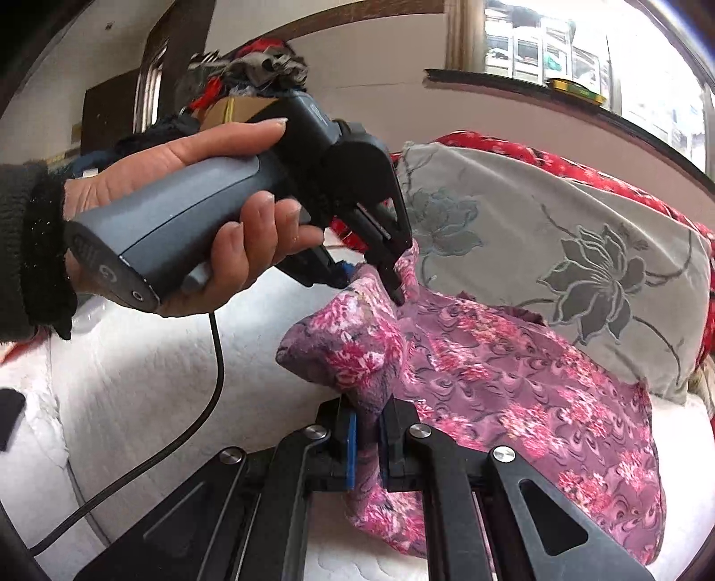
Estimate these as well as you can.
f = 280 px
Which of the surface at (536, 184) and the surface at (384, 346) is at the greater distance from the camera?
surface at (536, 184)

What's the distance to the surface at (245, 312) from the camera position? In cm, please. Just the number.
36

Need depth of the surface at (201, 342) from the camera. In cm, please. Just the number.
29

